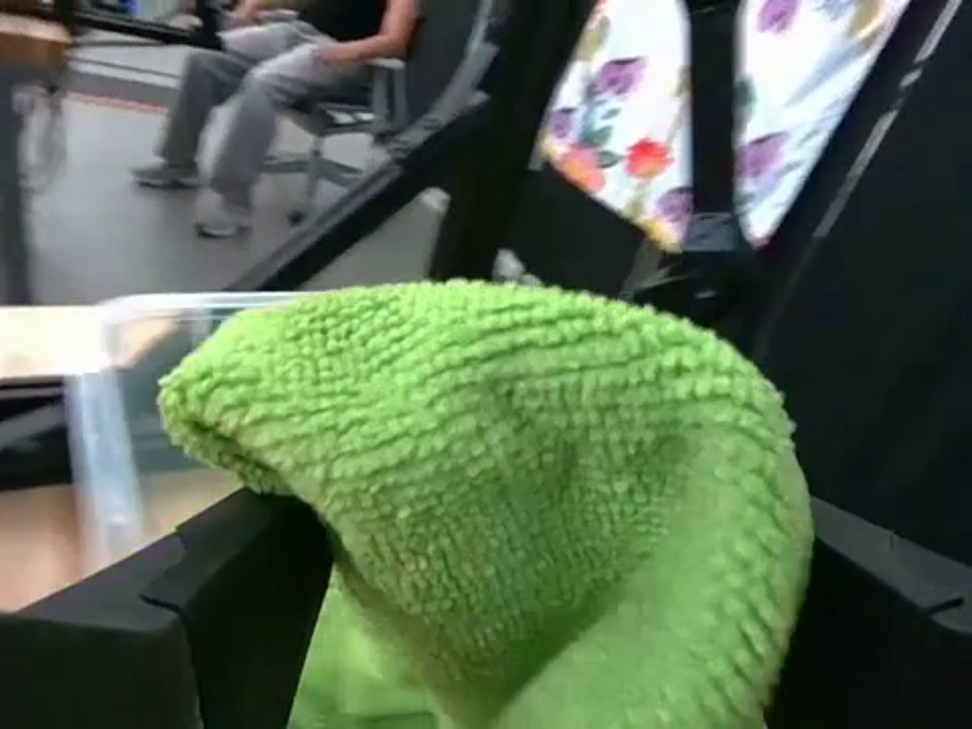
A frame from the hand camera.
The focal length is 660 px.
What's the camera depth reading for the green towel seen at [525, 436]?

The camera is 7.5 centimetres from the green towel seen at [525, 436].

